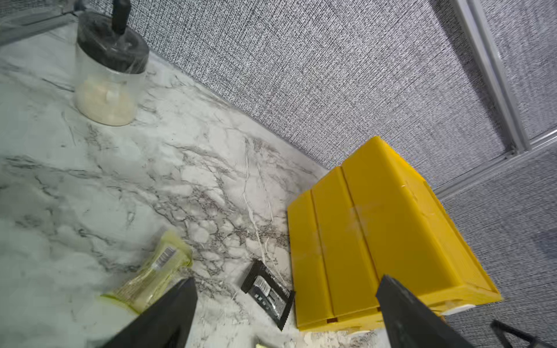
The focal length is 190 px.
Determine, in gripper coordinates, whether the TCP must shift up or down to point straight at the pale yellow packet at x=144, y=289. In the gripper frame, pointing straight at the pale yellow packet at x=144, y=289 requires the gripper to move down.
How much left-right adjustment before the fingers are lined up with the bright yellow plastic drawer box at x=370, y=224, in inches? Relative to the jaws, the side-to-side position of the bright yellow plastic drawer box at x=370, y=224 is 4.4 in to the right.
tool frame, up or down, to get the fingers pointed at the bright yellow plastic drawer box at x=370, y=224 In the tool frame, pointing straight at the bright yellow plastic drawer box at x=370, y=224 requires the gripper to move down.
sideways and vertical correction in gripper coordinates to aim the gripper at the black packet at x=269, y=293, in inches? Aligning the claw with the black packet at x=269, y=293 in the tool frame takes 0.8 in to the left and 6.7 in down.
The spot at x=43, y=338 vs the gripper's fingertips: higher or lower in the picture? The spot at x=43, y=338 is lower in the picture.
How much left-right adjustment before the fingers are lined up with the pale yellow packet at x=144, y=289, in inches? Relative to the jaws, the side-to-side position of the pale yellow packet at x=144, y=289 is 5.4 in to the left.
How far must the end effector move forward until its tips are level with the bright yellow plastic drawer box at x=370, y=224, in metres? In the gripper's forward direction, the gap from the tips to the bright yellow plastic drawer box at x=370, y=224 measures 0.137 m.
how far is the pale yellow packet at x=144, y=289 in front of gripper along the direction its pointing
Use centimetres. Depth-wise, along the approach, the pale yellow packet at x=144, y=289 lies in front of the fingers by 6.1 cm.
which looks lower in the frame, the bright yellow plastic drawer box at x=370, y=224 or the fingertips The fingertips are lower in the frame.
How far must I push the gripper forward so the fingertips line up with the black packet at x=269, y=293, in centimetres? Along the gripper's pointing direction, the black packet at x=269, y=293 lies ahead of the fingertips by 11.2 cm.
